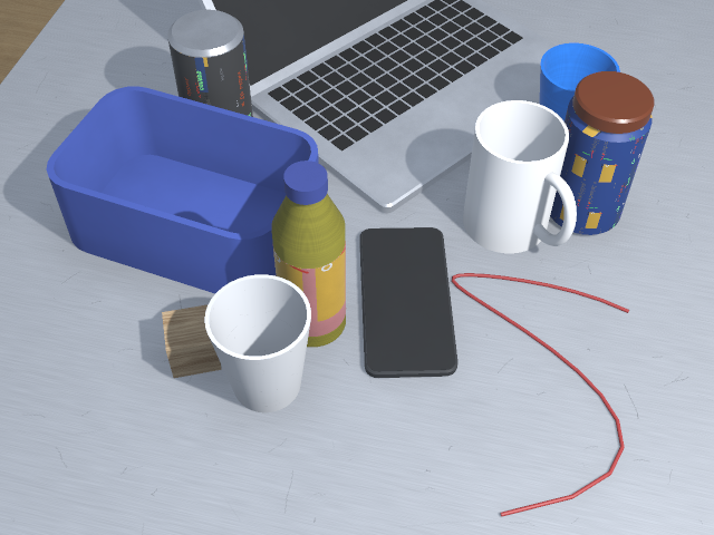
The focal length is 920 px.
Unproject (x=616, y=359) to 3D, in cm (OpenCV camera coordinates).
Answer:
(21.1, 7.5, 73.9)

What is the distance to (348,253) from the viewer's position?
0.809 metres

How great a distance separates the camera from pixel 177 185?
0.856 m

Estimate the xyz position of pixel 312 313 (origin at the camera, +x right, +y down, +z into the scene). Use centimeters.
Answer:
(-3.4, 3.6, 71.1)

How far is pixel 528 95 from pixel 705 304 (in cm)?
28.6

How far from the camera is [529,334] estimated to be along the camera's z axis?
2.466ft

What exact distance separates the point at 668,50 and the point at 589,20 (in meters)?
0.095

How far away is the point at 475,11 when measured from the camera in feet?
3.330

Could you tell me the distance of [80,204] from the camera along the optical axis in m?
0.755

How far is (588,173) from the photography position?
761 millimetres

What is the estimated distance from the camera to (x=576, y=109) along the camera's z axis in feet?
2.424

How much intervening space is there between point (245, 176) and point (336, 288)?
0.668ft

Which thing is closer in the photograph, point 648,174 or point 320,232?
point 320,232

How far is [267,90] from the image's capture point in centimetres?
92.8

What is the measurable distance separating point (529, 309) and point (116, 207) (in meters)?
0.348

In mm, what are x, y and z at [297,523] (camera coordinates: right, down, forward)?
(-42, 181, 651)

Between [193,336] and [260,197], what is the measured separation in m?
0.185

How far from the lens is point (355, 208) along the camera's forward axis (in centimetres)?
84.3

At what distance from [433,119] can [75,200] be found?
35.0cm
